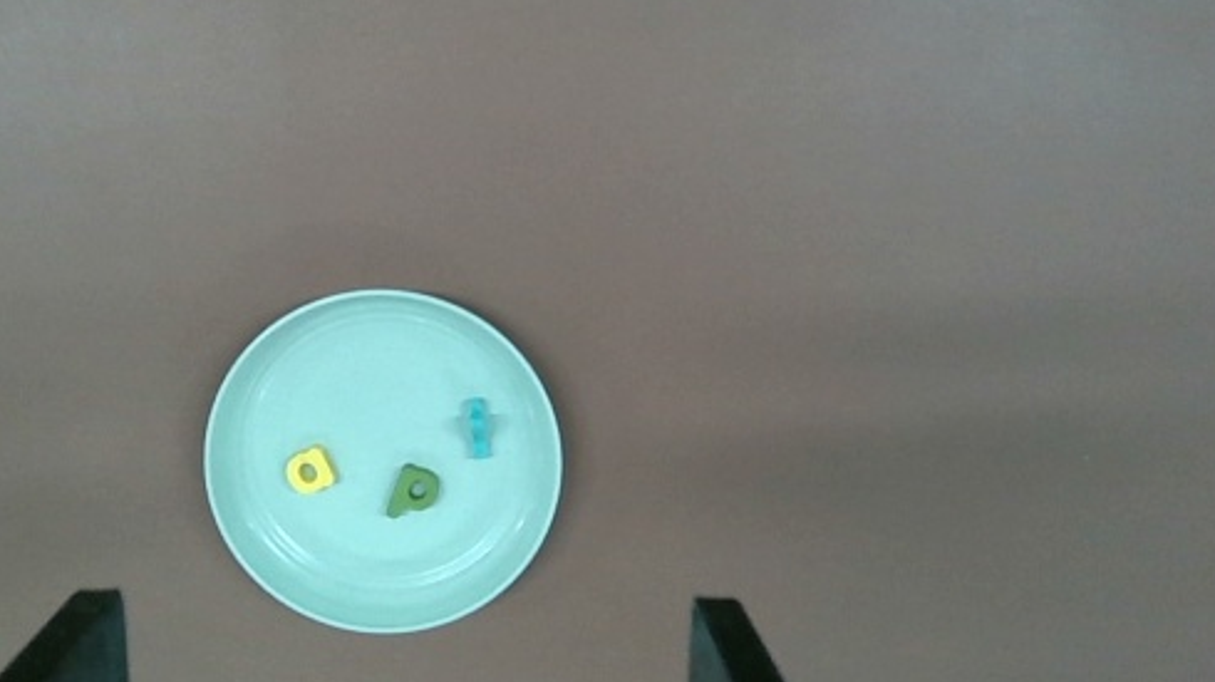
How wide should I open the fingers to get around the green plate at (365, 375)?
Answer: roughly 7.8 inches
